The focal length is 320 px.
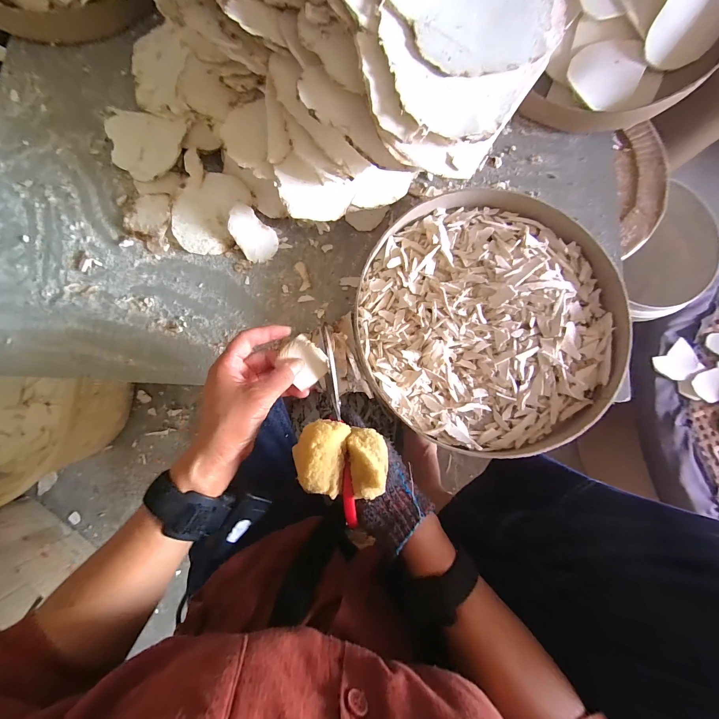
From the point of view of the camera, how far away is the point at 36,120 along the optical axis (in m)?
0.409

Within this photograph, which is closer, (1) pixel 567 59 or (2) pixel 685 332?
(1) pixel 567 59

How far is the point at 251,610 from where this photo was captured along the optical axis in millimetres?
290

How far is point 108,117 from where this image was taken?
1.263ft

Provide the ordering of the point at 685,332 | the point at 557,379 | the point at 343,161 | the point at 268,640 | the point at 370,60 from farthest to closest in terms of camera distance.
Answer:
the point at 685,332 > the point at 557,379 > the point at 343,161 > the point at 370,60 > the point at 268,640

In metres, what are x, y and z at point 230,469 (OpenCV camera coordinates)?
(-0.110, 0.094, 0.271)

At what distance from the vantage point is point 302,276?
400 millimetres

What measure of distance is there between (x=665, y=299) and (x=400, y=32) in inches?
32.38

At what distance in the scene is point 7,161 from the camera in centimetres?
39.5

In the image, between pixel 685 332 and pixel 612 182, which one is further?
pixel 685 332

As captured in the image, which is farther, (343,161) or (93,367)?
(93,367)

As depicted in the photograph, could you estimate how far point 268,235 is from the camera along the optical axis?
38.9 centimetres

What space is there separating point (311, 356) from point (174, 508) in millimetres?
167

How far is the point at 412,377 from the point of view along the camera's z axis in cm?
35.5

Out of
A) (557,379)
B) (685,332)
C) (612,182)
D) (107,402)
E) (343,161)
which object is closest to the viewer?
(343,161)

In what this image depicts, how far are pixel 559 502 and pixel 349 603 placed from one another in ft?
0.801

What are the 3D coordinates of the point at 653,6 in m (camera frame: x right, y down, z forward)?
(0.338, -0.406, 0.365)

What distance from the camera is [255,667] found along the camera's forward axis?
18.1 centimetres

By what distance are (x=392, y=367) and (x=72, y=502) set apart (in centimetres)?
105.6

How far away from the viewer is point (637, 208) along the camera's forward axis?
0.430 meters

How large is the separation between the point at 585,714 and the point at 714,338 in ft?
2.455

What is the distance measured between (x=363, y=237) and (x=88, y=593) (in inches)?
16.52

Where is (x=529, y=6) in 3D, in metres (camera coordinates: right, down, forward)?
(0.136, -0.283, 0.254)
